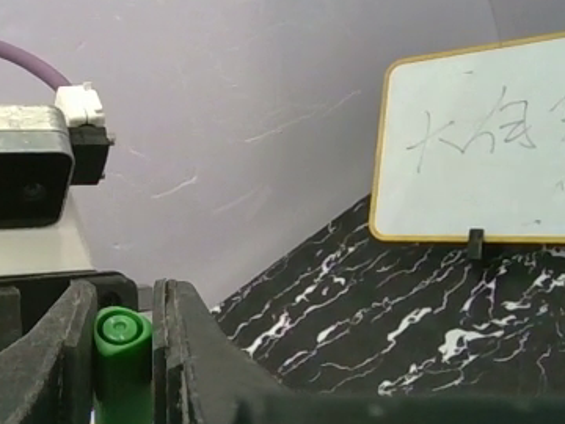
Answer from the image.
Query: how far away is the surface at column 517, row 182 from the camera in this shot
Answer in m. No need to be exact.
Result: 0.70 metres
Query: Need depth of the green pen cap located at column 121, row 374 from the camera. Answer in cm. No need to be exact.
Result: 12 centimetres
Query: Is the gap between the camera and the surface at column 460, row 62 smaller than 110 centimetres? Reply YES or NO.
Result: YES
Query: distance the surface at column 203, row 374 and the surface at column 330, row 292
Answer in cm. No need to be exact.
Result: 67 centimetres
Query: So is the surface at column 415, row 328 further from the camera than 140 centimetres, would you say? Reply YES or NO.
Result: NO
